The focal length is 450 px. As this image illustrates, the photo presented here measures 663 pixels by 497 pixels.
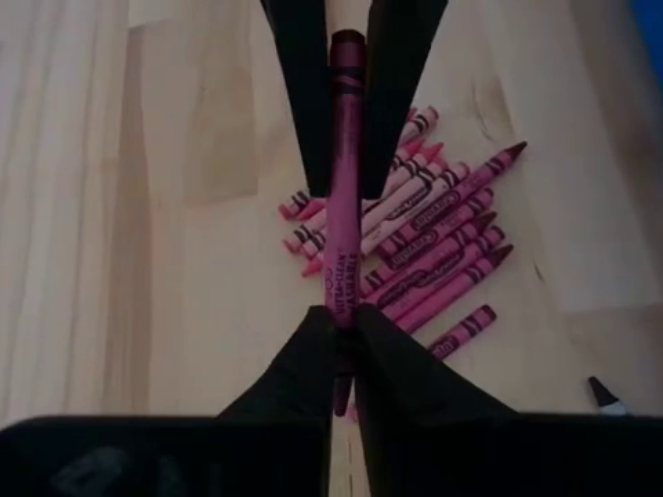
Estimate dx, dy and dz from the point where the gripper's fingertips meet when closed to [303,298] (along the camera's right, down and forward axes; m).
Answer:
(-0.017, 0.005, 0.115)

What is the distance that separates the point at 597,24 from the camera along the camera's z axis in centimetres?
24.6

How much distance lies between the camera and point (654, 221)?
0.209m

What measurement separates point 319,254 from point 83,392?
5.76 inches

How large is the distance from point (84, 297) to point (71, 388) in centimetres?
5.0

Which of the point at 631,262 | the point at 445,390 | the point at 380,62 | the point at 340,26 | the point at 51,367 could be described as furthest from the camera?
the point at 340,26

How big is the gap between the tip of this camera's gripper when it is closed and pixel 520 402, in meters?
0.124

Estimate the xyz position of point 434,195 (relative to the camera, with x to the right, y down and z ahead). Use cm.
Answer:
(5.0, -2.6, 22.4)

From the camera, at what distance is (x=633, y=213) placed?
8.35 inches

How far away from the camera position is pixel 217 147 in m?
0.264

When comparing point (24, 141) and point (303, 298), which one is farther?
point (24, 141)

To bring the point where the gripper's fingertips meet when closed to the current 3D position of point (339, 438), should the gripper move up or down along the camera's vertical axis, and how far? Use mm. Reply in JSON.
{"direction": "down", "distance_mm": 66}

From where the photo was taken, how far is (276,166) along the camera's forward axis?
253mm

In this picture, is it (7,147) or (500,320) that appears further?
(7,147)

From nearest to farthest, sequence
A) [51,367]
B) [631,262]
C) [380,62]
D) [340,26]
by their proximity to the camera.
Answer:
[380,62]
[631,262]
[51,367]
[340,26]

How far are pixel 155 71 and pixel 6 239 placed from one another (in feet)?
0.479

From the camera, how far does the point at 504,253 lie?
0.212m

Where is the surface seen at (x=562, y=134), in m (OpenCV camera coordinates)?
(0.114, -0.057, 0.230)

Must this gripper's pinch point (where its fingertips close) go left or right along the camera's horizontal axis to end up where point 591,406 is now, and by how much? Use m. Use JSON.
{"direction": "right", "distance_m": 0.104}

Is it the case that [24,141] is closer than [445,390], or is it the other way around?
[445,390]

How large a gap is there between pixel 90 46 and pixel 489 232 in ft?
0.986

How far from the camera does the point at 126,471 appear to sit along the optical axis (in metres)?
0.034

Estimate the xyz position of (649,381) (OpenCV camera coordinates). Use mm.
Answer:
(130, 54, 190)

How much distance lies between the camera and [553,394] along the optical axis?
0.194 m

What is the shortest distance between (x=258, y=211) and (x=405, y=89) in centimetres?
15.7

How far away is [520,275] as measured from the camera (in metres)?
0.212

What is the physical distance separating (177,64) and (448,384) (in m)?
0.290
